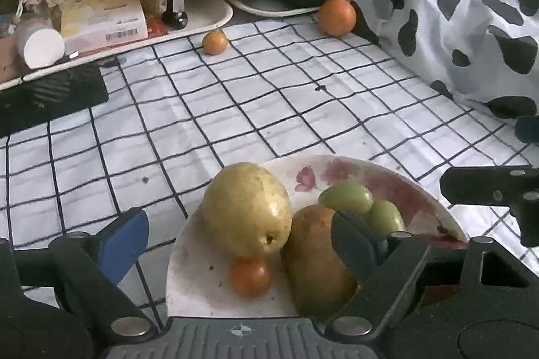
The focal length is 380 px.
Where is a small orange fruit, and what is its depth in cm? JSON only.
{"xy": [214, 43], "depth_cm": 43.2}
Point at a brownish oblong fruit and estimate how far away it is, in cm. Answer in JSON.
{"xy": [316, 262], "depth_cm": 20.4}
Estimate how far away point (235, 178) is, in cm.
21.1
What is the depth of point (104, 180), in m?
0.30
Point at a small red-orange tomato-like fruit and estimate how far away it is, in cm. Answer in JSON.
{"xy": [251, 276], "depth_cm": 21.2}
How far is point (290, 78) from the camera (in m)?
0.41
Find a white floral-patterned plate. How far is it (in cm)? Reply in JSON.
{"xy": [193, 293], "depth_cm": 21.1}
